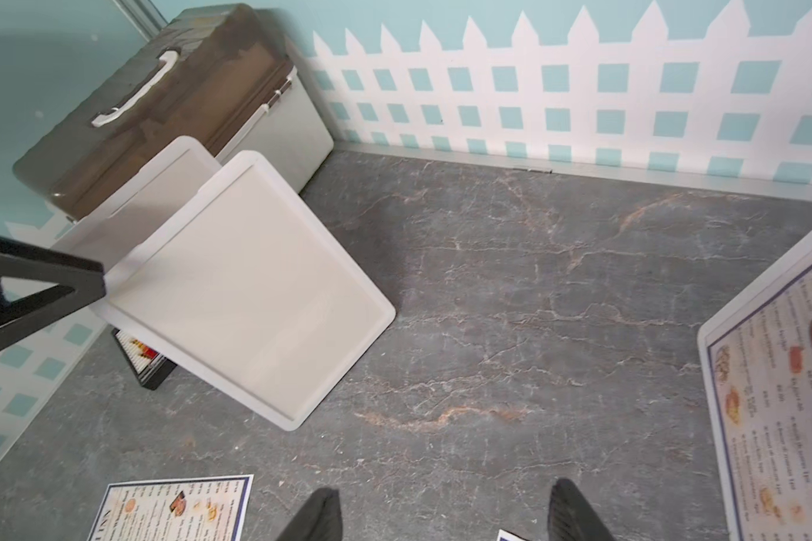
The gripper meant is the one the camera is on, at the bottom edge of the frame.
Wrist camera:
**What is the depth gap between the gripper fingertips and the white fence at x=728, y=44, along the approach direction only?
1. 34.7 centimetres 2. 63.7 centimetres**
1

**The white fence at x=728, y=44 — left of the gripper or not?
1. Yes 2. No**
2

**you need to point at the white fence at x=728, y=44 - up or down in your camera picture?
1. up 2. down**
1

